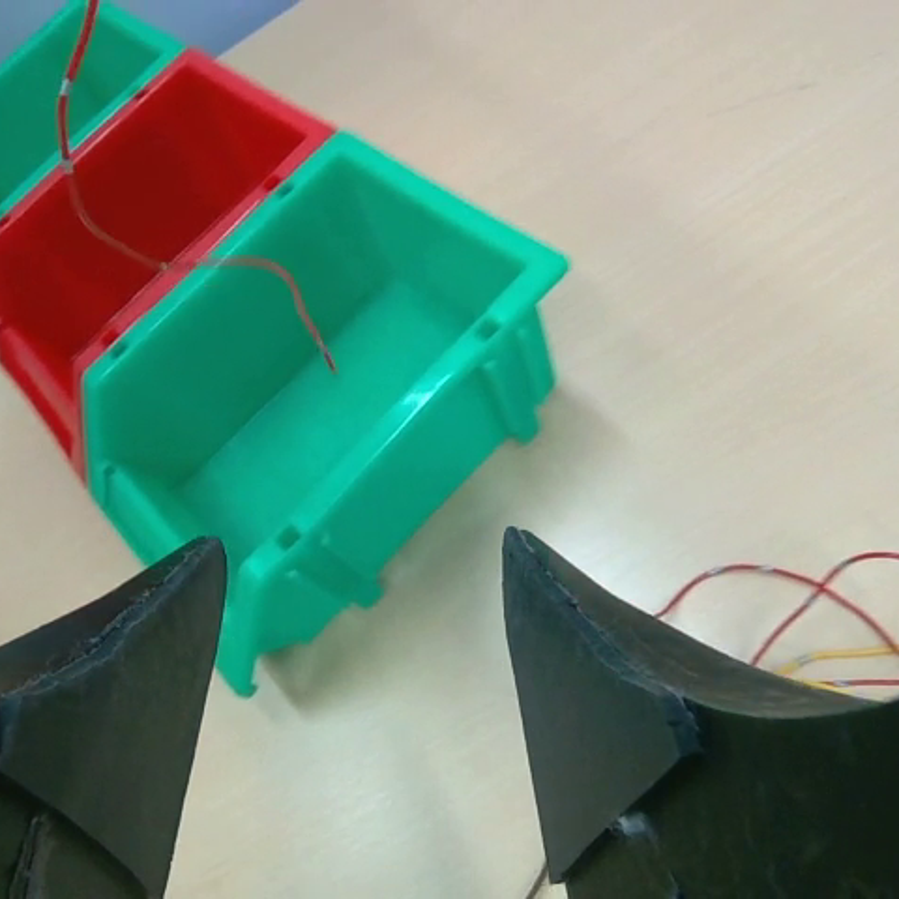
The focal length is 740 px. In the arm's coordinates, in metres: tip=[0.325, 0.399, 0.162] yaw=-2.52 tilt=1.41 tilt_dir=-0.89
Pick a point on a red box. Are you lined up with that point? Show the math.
Red box: at (203, 141)
Where the gripper would land if lowered vertically: (491, 690)
Offset right in the image ≈ -0.114 m
Offset up in the image ≈ 0.262 m
Image right, in the arm's axes = (cos(yaw), sin(yaw)) = (cos(-2.52), sin(-2.52)) = (-0.813, -0.582)
Image up, in the arm's axes = (-sin(yaw), cos(yaw)) = (0.582, -0.813)
Move = offset right * image right + offset up * image up = -0.114 * (-0.813, -0.582) + 0.262 * (0.582, -0.813) = (0.245, -0.147) m
New position = tip + move = (0.325, 0.399) + (0.245, -0.147) = (0.570, 0.252) m
Distance to move = sqrt(0.245^2 + (-0.147)^2) = 0.286 m
Lined up (within 0.02 m)? 0.286 >= 0.02, so no
